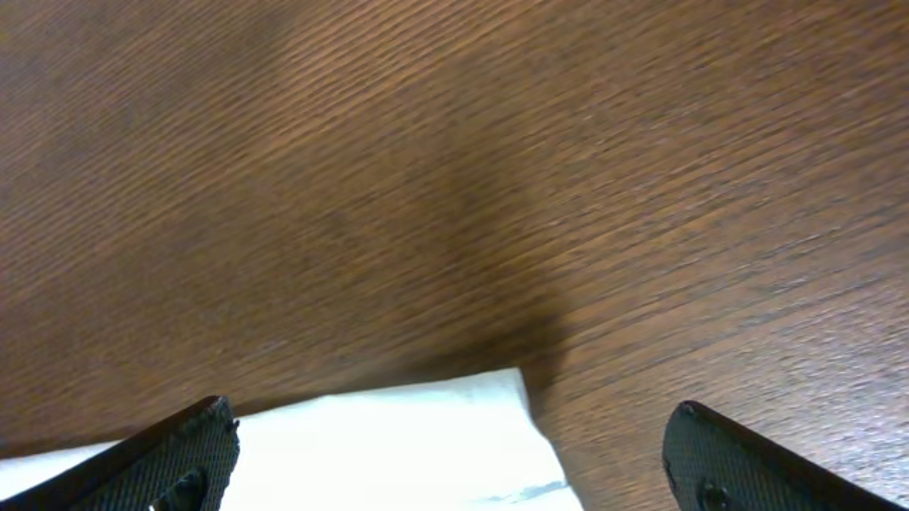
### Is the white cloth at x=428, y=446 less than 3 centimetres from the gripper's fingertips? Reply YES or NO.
NO

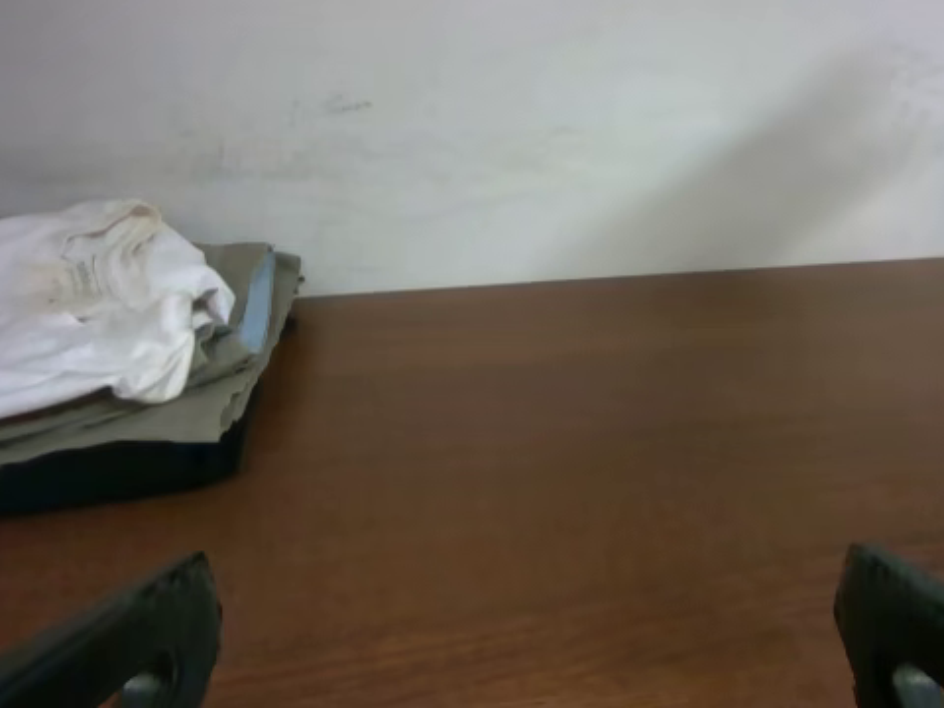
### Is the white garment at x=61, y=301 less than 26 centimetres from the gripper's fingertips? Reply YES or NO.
NO

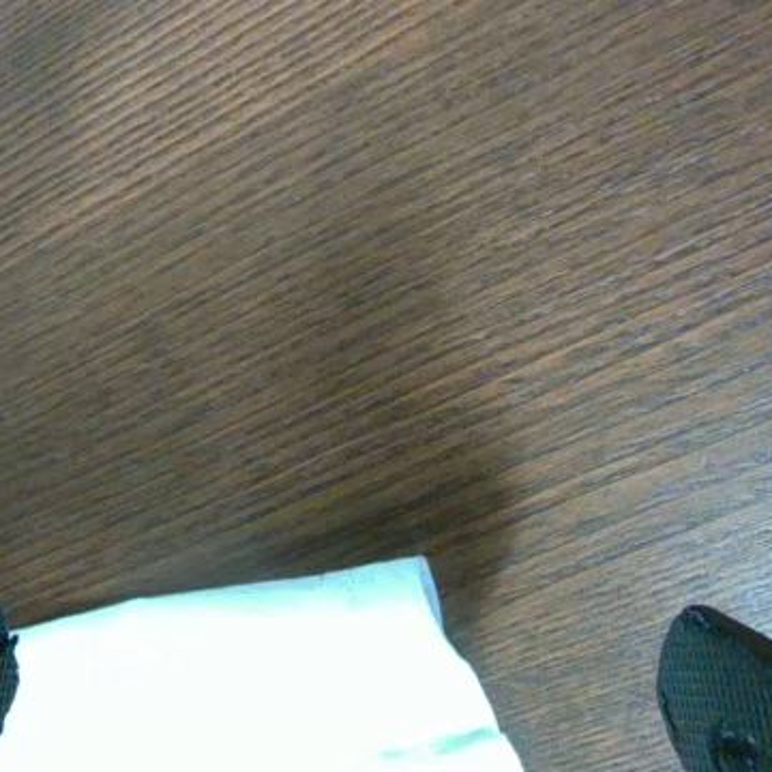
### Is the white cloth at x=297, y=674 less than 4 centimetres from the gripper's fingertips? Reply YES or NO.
NO

